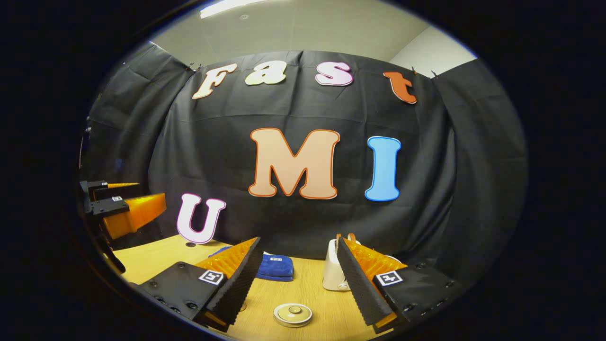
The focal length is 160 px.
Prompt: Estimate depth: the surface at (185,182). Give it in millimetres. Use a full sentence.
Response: In this image, the depth of the surface at (185,182) is roughly 622 millimeters.

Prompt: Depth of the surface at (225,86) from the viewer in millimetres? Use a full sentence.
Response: From the lens, the surface at (225,86) is about 621 millimeters away.

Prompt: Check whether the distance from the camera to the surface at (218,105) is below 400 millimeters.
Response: no

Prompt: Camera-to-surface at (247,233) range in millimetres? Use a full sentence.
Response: Looking through the camera, the surface at (247,233) is about 649 millimeters away.

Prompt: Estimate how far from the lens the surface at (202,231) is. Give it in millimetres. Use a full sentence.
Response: The camera's distance to the surface at (202,231) comes out to 566 millimeters.

